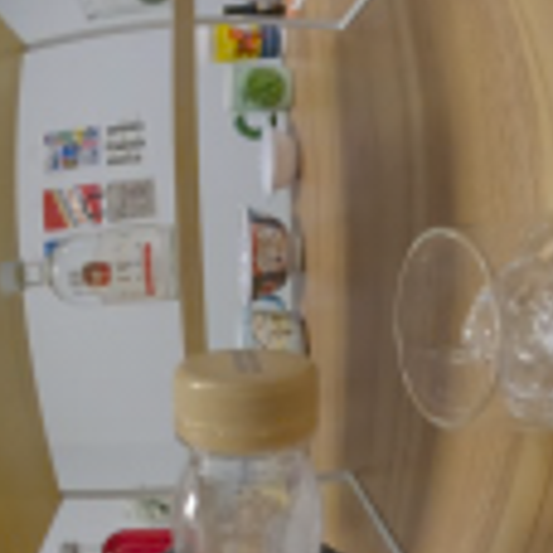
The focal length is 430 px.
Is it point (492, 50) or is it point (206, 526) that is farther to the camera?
point (492, 50)

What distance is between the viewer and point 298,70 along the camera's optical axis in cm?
57.6

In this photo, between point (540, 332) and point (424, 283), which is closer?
point (540, 332)

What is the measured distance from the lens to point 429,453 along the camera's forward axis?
266mm

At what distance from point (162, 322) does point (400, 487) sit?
6.020 feet

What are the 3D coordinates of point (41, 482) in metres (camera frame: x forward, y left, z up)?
(0.321, 0.222, -0.189)

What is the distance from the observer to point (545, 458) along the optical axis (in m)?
0.155

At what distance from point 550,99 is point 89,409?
2.274 m

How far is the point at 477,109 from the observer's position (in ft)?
0.670

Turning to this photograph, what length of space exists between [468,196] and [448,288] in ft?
0.330

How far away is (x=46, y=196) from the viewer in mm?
1851

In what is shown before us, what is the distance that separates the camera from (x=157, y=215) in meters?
1.960

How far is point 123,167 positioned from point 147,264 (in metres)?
1.915

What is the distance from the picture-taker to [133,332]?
6.551 feet

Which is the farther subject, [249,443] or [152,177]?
[152,177]

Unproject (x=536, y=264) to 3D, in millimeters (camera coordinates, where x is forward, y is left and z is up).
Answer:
(104, -73, 6)

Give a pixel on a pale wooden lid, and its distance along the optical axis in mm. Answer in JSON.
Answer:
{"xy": [244, 400], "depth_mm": 79}

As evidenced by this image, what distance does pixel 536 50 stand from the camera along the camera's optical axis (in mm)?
145
